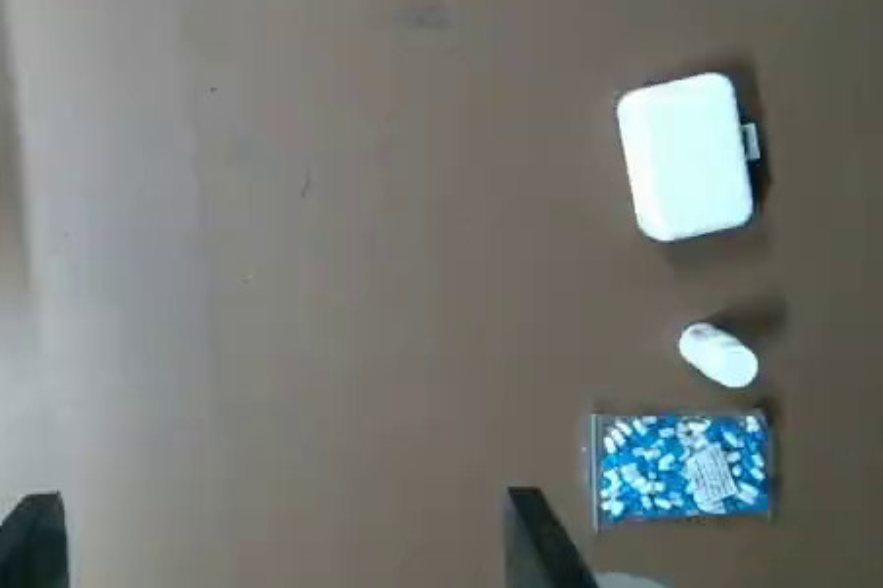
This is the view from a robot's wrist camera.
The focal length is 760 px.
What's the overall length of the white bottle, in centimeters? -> 5.9cm
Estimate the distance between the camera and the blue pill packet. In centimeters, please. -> 56.9cm
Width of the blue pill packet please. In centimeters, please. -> 8.0cm
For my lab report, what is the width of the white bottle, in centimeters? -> 3.3cm
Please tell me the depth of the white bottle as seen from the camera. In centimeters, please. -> 53.2cm
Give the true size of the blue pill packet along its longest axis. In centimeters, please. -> 13.5cm
